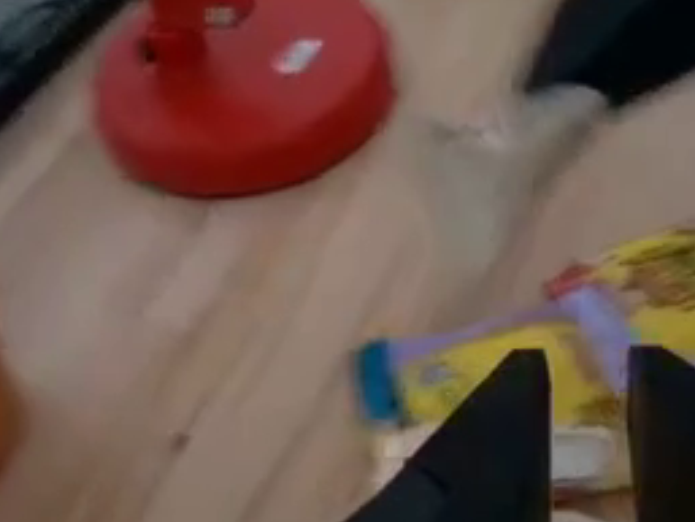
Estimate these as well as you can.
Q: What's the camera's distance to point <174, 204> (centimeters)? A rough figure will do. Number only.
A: 41
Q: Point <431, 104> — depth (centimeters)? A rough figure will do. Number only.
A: 43
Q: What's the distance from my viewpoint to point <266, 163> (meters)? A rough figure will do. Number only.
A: 0.40
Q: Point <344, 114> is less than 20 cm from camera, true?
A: no
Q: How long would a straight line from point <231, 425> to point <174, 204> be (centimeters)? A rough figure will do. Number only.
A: 12
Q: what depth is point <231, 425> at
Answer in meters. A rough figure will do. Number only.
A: 0.33
